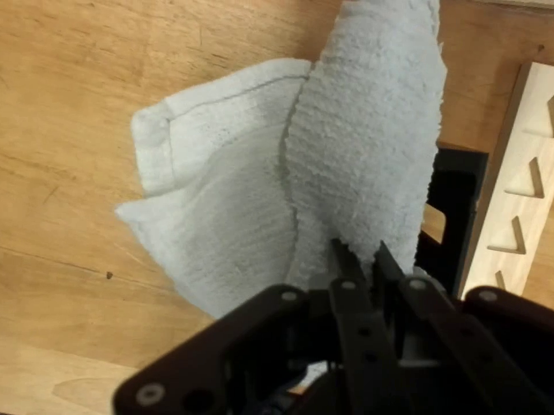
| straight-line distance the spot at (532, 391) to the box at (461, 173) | 5.8 in. |
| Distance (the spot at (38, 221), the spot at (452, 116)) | 13.0 in. |
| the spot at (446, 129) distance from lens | 13.1 in. |
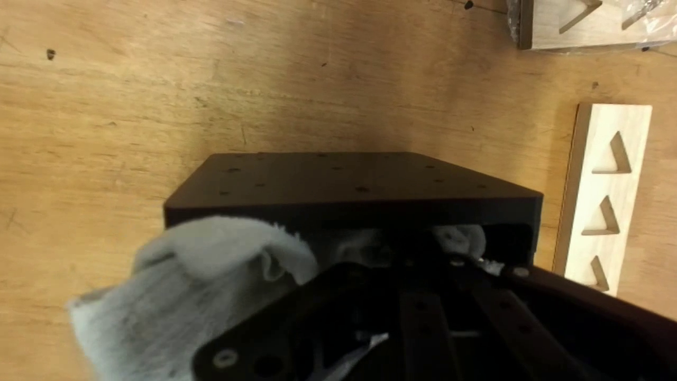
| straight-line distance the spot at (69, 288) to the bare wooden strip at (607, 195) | 15.1 in. |
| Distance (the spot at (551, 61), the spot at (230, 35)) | 8.7 in. |
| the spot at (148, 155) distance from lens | 9.4 in. |
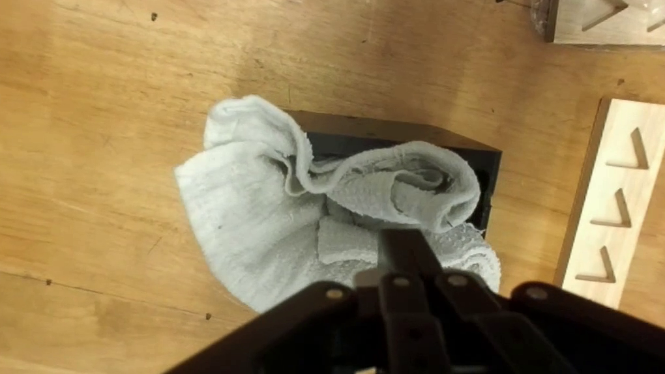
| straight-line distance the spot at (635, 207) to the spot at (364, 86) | 9.4 in. |
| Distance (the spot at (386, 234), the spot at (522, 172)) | 10.5 in. |
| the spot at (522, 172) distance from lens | 15.5 in. |
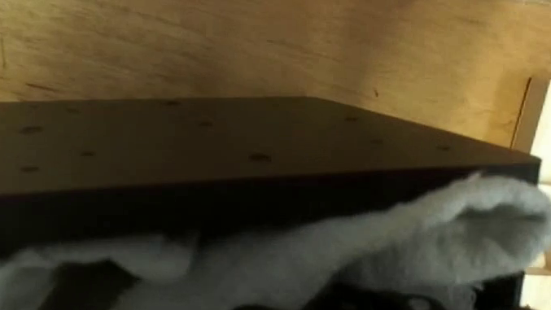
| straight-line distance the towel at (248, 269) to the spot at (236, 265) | 0.1 in. |
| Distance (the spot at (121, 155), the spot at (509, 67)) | 8.9 in. |
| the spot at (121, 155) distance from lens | 5.4 in. |
